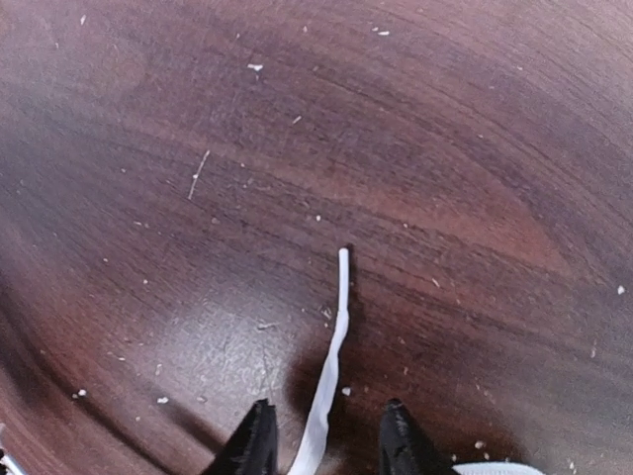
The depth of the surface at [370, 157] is 104 mm.
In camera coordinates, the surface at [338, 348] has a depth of 103 mm.
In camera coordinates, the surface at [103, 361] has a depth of 115 mm.
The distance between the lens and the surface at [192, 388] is 110 mm.
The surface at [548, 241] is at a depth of 95 mm.
